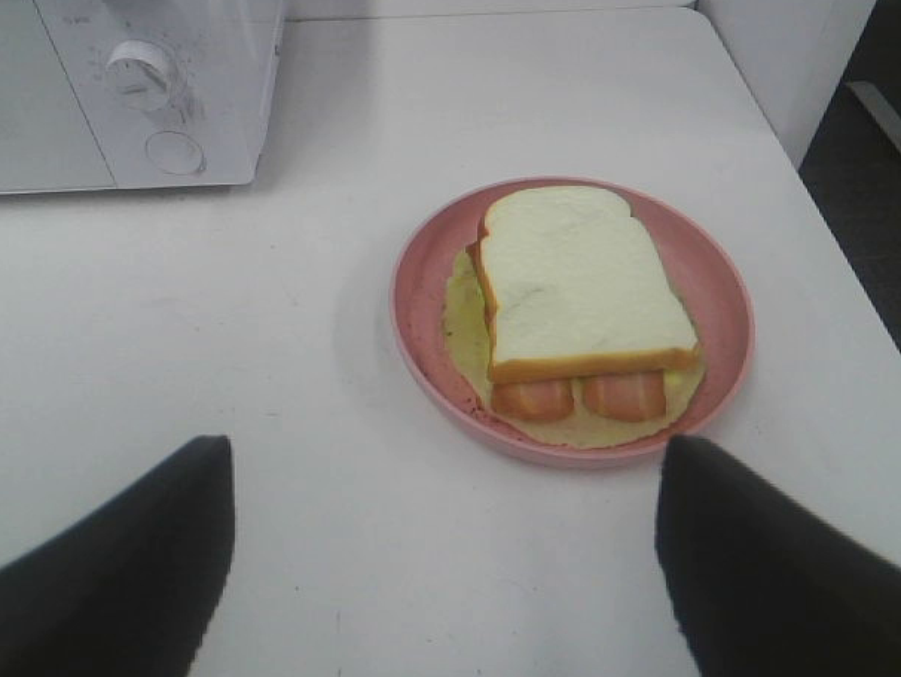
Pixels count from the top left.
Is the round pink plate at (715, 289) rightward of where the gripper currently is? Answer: Yes
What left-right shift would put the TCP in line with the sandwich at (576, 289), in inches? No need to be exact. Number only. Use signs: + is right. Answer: 3
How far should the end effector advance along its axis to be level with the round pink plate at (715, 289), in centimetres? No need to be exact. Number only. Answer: 32
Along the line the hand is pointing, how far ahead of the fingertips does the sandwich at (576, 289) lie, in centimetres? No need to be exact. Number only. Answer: 28
